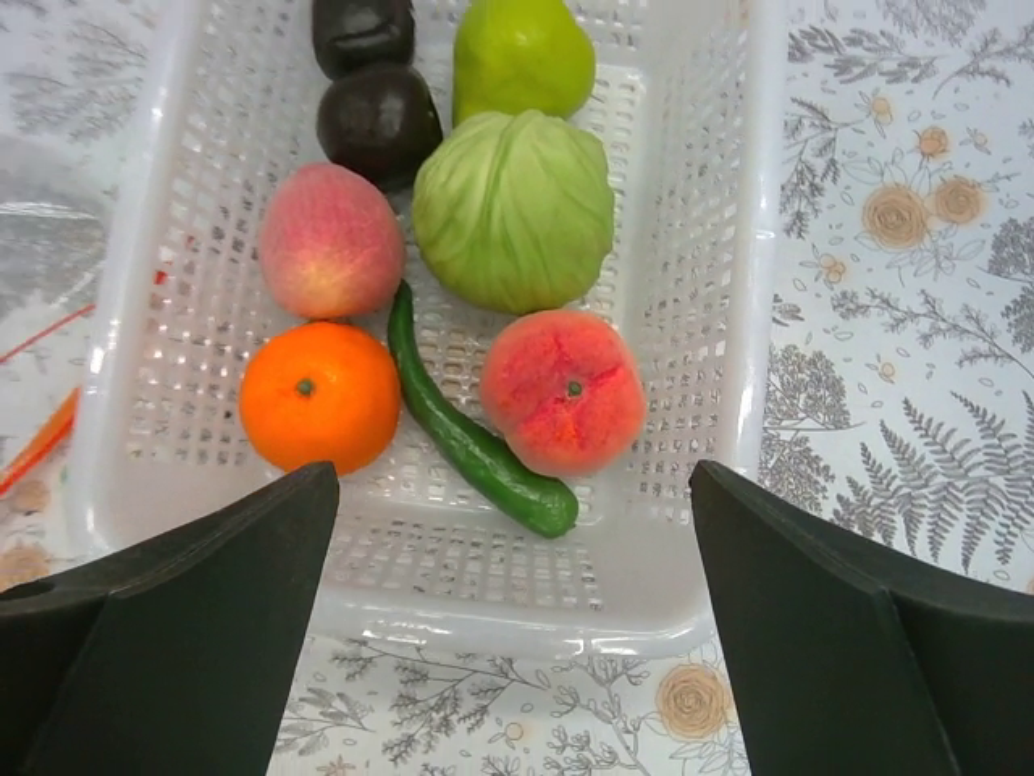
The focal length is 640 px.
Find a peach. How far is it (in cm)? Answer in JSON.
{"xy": [561, 388], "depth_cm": 27.5}
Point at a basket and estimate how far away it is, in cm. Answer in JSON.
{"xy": [428, 569], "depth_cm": 27.7}
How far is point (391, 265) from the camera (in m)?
0.295
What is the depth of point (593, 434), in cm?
27.8
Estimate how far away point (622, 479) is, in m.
0.341
